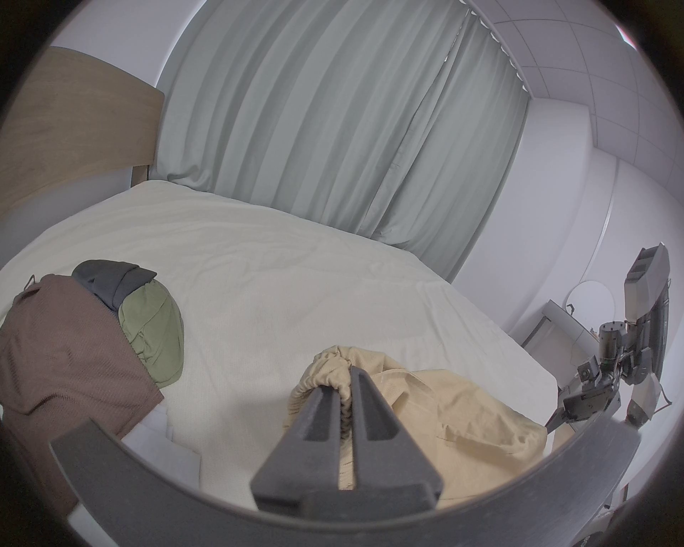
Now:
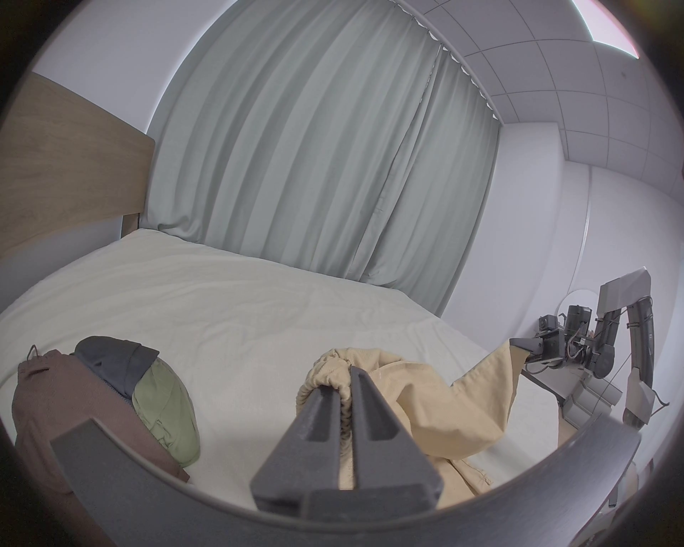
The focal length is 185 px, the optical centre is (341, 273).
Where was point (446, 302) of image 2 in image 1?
[459, 268]
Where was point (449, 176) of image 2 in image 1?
[472, 140]
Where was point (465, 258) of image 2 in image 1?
[481, 228]
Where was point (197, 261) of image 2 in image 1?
[206, 206]
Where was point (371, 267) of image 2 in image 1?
[384, 226]
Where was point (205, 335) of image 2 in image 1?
[206, 264]
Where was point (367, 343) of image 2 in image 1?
[373, 290]
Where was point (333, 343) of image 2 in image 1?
[338, 284]
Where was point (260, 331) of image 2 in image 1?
[264, 265]
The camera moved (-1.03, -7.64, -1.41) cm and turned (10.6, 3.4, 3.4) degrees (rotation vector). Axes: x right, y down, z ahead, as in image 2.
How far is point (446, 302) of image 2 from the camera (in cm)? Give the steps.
Match in image 1: (459, 268)
Lens distortion: too large to triangulate
Estimated depth ≈ 197.4 cm
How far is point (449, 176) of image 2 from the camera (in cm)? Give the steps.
Match in image 1: (472, 140)
Lens distortion: too large to triangulate
Estimated depth ≈ 142.0 cm
